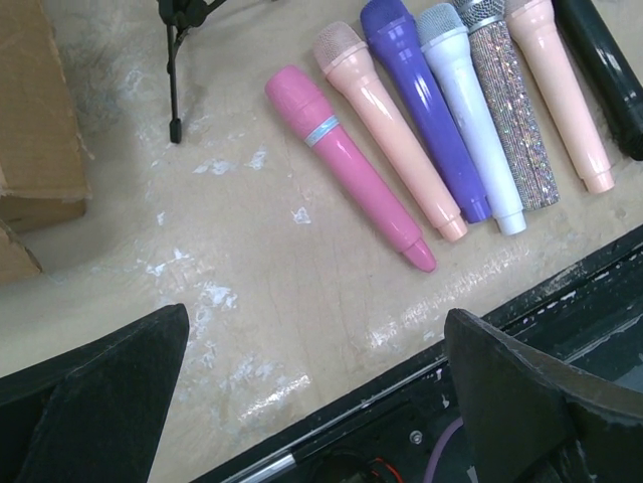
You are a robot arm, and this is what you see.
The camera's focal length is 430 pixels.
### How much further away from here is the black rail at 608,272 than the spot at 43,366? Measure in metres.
0.377

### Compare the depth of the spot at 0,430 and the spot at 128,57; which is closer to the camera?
spot at 0,430

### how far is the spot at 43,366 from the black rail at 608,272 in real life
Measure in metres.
0.533

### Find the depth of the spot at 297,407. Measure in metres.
0.433

